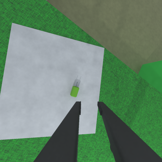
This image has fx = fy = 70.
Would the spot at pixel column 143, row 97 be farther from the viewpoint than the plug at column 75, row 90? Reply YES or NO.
YES
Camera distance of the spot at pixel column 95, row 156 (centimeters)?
27.9
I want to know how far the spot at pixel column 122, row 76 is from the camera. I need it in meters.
0.317
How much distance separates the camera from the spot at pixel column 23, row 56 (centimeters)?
21.9
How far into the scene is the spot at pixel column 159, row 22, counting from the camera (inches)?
58.0
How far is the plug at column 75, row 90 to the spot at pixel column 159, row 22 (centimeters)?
249.3
